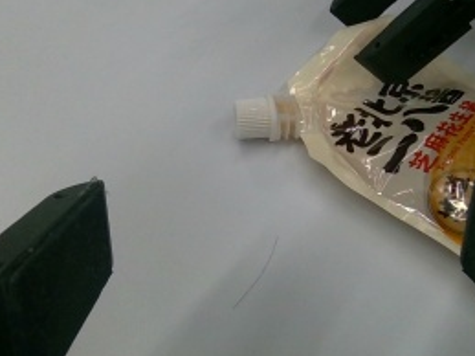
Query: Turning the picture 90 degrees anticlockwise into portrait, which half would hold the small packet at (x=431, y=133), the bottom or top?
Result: Top
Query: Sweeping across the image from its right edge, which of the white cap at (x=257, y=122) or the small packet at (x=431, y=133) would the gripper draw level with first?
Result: The small packet
